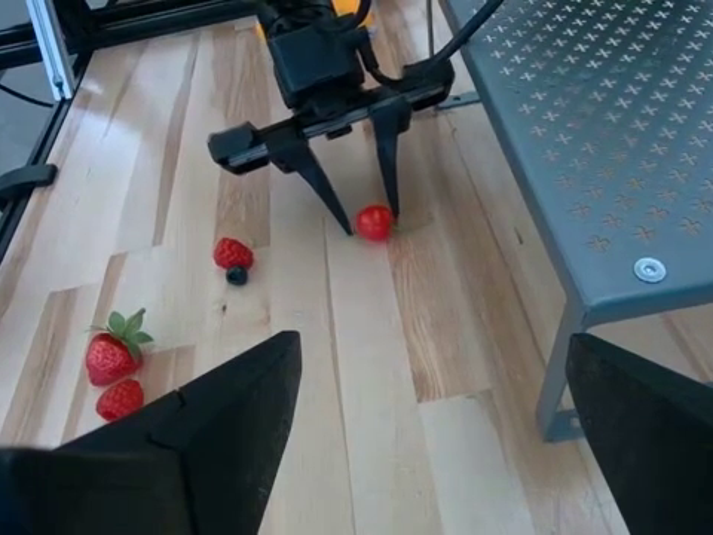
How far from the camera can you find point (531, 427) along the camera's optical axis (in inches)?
9.84

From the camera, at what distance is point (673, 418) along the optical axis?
0.069m

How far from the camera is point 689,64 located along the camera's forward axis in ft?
0.654

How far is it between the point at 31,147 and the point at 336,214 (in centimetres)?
37.1

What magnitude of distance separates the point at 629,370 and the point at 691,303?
0.275ft

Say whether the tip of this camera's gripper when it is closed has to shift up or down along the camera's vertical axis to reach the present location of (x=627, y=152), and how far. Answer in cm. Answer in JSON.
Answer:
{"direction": "up", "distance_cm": 6.2}

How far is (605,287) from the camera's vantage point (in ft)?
0.476

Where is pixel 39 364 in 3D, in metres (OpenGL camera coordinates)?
(-0.215, -0.066, -0.345)

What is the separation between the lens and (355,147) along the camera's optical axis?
424mm

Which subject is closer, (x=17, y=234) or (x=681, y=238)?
(x=681, y=238)

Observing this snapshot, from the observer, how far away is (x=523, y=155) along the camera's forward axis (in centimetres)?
18.4

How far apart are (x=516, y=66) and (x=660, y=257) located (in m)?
0.118

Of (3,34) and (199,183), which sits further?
(3,34)

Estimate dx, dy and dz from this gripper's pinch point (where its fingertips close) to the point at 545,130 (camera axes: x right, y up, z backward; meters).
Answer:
(0.058, 0.074, -0.083)

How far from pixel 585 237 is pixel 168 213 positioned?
1.151 ft

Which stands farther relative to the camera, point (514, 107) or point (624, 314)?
point (514, 107)

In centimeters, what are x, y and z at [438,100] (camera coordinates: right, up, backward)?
(6.4, 12.8, -36.9)

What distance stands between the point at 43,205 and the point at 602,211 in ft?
1.552

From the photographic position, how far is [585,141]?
7.20 inches

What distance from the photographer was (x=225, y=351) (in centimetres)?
32.0

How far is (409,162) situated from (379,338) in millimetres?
163

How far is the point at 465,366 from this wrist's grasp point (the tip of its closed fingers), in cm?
18.0

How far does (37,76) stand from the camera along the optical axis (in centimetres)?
62.3

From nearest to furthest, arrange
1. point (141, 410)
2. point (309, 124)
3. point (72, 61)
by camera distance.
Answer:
point (141, 410), point (309, 124), point (72, 61)

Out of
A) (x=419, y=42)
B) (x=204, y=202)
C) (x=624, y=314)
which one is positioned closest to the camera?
(x=624, y=314)

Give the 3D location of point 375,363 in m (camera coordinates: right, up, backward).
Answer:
(0.012, -0.057, -0.292)

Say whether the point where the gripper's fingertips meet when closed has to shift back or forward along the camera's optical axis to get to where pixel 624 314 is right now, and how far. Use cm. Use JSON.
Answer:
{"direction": "forward", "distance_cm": 3.8}
